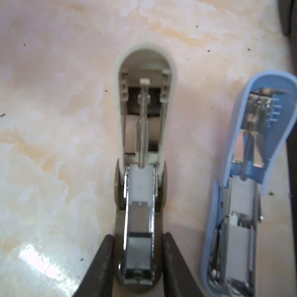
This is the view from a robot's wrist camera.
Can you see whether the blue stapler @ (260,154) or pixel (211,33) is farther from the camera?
I'd go with pixel (211,33).
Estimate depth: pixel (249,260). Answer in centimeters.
I'd say 8.7 centimeters.
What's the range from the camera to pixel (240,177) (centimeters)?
Around 9.7 centimeters.
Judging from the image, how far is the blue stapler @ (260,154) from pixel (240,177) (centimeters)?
That's roughly 1.6 centimeters.
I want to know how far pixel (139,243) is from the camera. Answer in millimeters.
Close to 84 millimeters.
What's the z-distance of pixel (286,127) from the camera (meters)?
Pixel (286,127) sits about 0.090 meters away.
